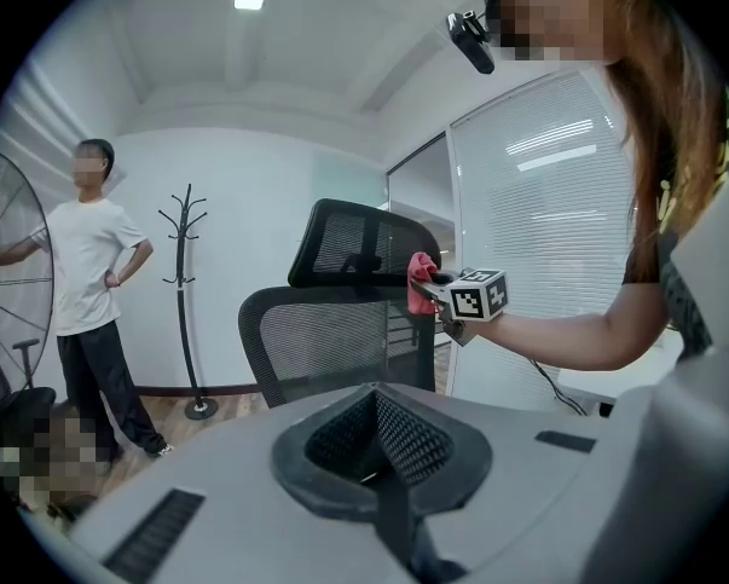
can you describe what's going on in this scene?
someone with long hair is reaching out with a hand-held gripper and a pinkish cloth towards a black mesh office chair. another person in a white t-shirt and dark trousers stands on the left by a big fan. it's a white-walled room with a wooden floor, a black coat stand and blinds behind a glass partition.

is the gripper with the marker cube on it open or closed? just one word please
closed

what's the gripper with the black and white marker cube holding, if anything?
it's holding a pinkish-red cloth against the back of the office chair.

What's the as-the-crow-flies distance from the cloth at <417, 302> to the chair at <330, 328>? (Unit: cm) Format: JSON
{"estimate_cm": 20.9}

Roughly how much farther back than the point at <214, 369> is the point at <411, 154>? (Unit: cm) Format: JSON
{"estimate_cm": 23.7}

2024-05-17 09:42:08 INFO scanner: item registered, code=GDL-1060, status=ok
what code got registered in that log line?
GDL-1060

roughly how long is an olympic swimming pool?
50 metres

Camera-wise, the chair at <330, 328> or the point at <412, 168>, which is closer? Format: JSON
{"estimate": "chair at <330, 328>"}

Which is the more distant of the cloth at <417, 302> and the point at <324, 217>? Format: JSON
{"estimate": "cloth at <417, 302>"}

